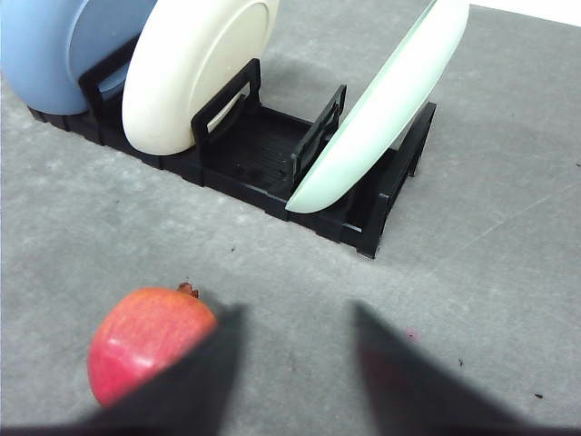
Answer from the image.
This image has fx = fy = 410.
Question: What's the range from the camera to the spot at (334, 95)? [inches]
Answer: About 14 in from the camera.

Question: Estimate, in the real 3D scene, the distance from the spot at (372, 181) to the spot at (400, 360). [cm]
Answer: Around 24 cm.

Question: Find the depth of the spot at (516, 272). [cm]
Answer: That's 34 cm.

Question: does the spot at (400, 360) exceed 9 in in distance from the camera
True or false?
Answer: false

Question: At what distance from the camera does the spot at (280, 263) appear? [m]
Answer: 0.34 m, roughly.

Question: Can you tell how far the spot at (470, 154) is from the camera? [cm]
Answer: Depth: 42 cm.

